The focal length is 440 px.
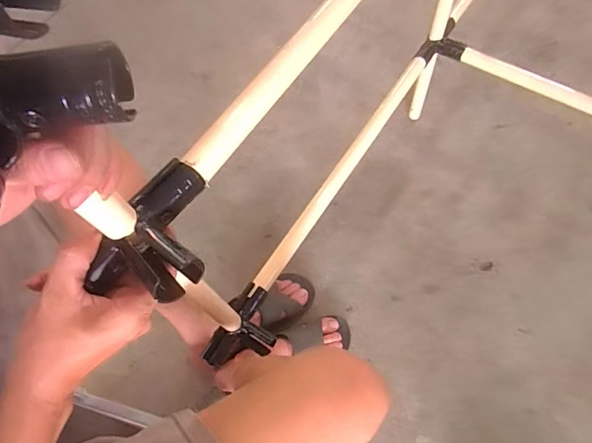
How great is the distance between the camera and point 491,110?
1.062m

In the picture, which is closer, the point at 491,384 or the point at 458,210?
the point at 491,384

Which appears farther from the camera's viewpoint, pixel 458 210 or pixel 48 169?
pixel 458 210

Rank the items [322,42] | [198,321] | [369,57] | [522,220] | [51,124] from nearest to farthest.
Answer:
[51,124], [322,42], [198,321], [522,220], [369,57]

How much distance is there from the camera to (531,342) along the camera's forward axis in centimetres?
80.9

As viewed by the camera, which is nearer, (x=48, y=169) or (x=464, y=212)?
(x=48, y=169)

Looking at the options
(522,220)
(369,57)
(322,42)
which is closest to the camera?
(322,42)

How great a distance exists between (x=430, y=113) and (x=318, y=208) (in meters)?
0.503

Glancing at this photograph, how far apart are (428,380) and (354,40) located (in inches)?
35.63

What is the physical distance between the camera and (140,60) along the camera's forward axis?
1212mm

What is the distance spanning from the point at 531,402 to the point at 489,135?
1.907ft

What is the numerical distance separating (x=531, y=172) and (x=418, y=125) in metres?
0.268

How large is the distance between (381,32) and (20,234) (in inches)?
42.87

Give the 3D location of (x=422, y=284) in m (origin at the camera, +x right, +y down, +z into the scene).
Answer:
(0.250, 0.124, 0.874)

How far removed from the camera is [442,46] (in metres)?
0.861

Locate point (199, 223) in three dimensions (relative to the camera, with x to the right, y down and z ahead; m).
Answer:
(-0.209, 0.004, 0.958)

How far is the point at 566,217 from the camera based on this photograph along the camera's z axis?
0.922 meters

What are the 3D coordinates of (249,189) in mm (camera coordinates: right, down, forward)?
(-106, -72, 997)

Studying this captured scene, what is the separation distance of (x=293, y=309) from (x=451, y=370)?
0.304 meters

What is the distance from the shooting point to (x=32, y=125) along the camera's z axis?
19.6 cm

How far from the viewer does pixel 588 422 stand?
735 millimetres

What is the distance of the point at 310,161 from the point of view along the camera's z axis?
1.009 metres

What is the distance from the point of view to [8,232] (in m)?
0.412
